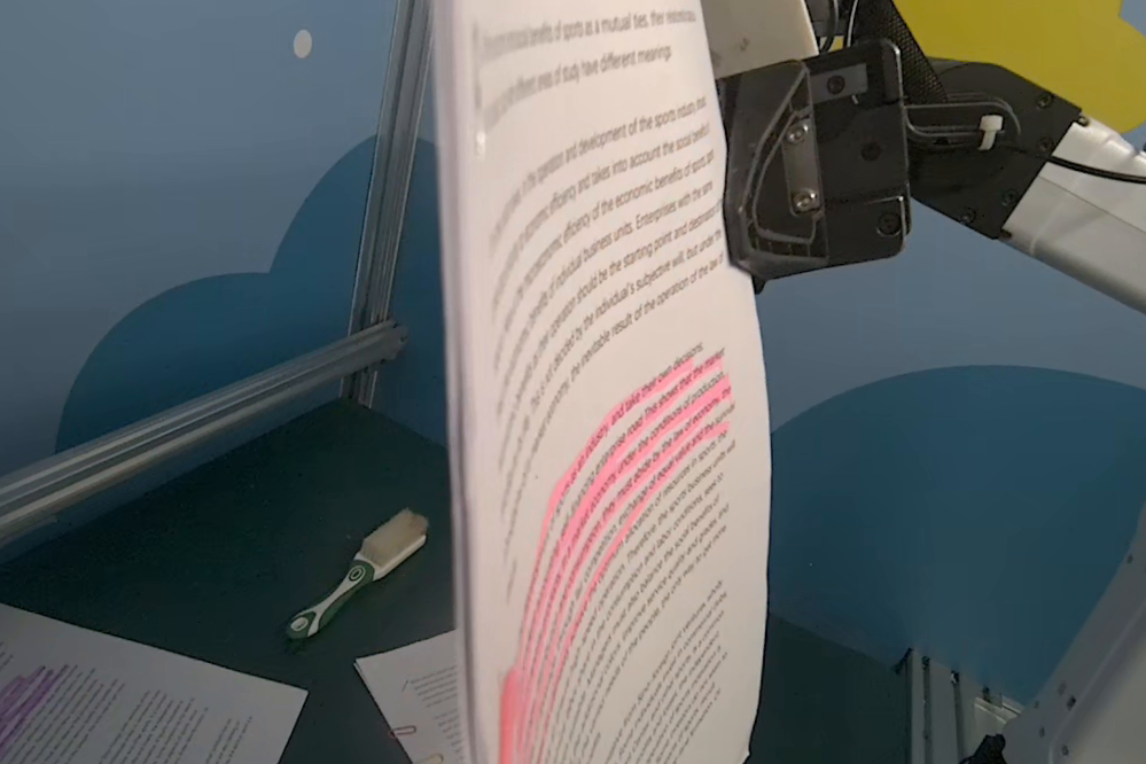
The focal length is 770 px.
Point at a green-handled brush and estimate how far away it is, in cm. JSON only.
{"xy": [402, 535], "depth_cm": 73.7}
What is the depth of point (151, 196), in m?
0.639
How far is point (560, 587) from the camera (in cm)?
12.5
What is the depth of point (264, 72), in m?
0.699
